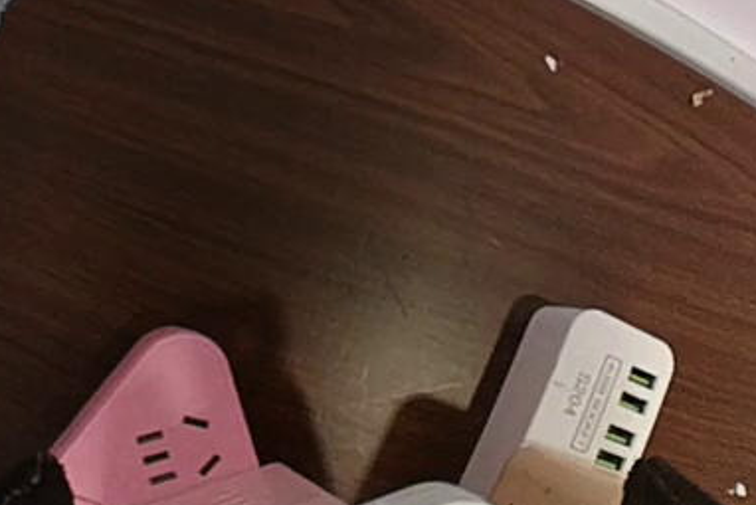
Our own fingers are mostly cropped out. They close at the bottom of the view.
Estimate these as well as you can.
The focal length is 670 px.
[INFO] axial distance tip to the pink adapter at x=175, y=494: 2.0 in.
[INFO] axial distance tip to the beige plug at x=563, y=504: 1.5 in.
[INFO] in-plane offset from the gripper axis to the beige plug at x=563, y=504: Right: 2.3 in and down: 2.3 in.
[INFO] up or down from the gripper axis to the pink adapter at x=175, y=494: Down.
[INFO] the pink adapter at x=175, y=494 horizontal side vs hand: Left.
